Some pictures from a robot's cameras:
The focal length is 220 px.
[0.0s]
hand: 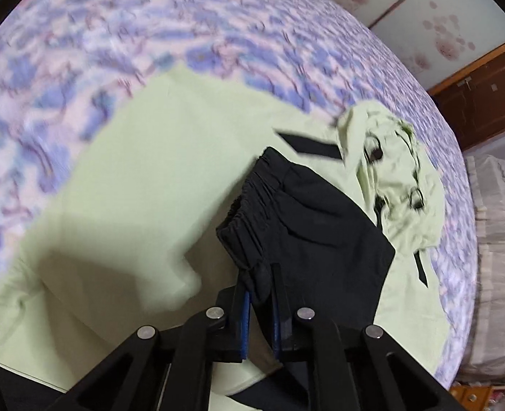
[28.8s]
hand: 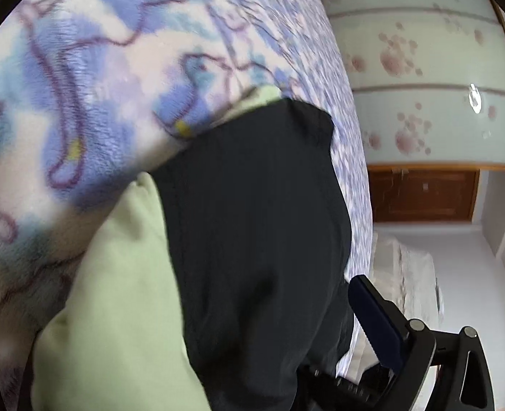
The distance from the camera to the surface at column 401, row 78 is 1280 mm.
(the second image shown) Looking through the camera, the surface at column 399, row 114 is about 1457 mm away.
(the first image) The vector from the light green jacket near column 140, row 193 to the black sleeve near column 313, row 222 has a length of 128 mm.
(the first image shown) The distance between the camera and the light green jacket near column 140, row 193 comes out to 131 mm.
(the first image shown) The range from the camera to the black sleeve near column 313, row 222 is 170 mm.
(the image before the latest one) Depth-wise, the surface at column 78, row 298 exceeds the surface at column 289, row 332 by 28 mm.
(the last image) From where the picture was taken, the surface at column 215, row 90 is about 120 mm away.
